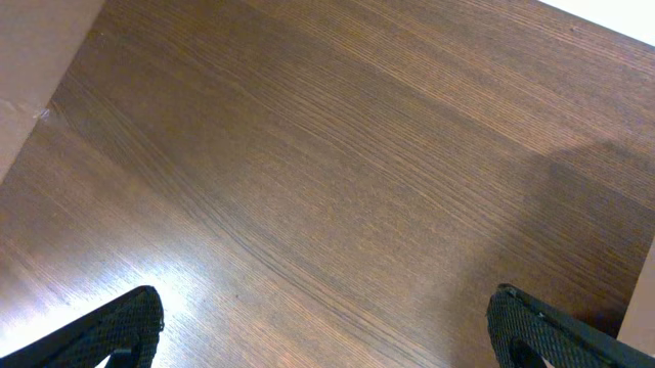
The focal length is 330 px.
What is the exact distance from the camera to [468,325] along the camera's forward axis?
0.347m

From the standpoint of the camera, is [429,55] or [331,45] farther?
[331,45]

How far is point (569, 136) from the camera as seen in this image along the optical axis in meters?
0.345

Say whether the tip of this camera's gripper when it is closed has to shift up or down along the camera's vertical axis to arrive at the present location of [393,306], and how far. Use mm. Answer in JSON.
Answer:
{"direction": "down", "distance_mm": 99}

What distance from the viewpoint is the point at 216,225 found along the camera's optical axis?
417mm

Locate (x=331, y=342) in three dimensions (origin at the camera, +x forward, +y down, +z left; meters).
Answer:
(0.374, 0.179, -0.003)

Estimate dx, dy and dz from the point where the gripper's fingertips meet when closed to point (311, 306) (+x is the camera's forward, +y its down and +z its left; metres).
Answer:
(0.287, 0.106, 0.018)

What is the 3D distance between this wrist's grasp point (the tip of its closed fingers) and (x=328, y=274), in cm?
29.5

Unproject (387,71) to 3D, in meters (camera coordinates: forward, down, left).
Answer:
(0.392, -0.135, -0.070)

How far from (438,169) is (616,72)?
20.5 cm

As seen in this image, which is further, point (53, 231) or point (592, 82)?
point (53, 231)

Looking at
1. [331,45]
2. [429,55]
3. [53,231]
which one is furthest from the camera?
[53,231]

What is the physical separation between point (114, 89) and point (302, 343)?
43.2cm

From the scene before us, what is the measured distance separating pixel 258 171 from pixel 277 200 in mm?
45

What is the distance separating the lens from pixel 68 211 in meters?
0.466

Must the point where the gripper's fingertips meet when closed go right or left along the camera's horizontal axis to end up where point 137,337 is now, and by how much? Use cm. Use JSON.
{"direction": "left", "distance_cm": 4.7}

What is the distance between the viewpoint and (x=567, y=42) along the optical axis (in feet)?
1.160

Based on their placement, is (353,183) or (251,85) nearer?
(353,183)

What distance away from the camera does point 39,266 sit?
0.467 m

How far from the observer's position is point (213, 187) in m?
0.423

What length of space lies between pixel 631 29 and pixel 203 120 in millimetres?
490

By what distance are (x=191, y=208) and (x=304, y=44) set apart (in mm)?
253

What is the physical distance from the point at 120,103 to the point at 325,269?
0.370 meters

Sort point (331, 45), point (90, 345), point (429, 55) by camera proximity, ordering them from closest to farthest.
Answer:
point (90, 345)
point (429, 55)
point (331, 45)

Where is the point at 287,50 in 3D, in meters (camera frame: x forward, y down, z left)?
(0.421, -0.171, 0.052)

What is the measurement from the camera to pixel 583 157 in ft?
1.115

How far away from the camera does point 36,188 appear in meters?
0.482
